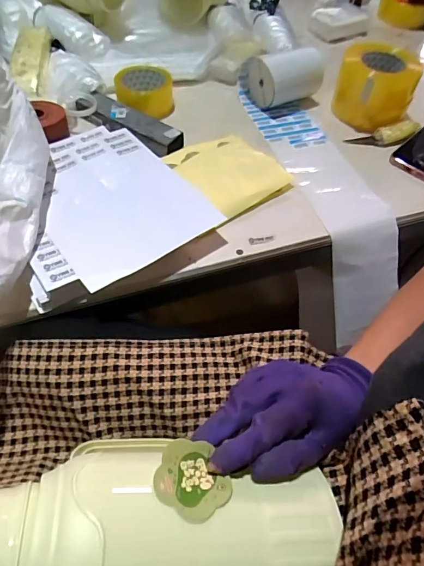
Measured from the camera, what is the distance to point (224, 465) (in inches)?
11.16

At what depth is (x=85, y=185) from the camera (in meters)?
0.572

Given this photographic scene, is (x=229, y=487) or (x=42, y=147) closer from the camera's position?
(x=229, y=487)

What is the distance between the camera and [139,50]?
81.6cm

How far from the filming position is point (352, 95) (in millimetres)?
723

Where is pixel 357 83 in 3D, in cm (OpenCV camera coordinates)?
(26.6, -36.4, 72.9)

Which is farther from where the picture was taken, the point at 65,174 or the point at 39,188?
the point at 65,174

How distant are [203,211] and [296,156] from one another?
204 millimetres

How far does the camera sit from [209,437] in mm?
305

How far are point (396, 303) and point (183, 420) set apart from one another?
10.45 inches

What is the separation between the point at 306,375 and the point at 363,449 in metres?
0.069

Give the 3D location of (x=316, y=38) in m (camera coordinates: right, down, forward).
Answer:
(0.238, -0.556, 0.908)

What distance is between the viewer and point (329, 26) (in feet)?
2.897

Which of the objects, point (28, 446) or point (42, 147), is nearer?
point (28, 446)

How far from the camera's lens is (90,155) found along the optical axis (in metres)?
0.591

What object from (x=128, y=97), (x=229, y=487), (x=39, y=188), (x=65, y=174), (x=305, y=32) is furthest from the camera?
(x=305, y=32)

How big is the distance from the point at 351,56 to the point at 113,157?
498mm

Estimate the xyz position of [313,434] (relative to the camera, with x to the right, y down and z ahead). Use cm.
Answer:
(7.9, 11.8, 31.0)

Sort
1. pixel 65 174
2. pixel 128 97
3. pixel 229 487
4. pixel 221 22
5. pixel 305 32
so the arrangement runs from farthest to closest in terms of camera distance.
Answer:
pixel 305 32 → pixel 221 22 → pixel 128 97 → pixel 65 174 → pixel 229 487

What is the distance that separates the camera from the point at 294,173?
0.631 metres

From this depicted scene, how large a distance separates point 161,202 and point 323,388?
0.378 m

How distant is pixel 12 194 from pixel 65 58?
1.279 feet

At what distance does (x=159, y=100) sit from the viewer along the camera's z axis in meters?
0.710
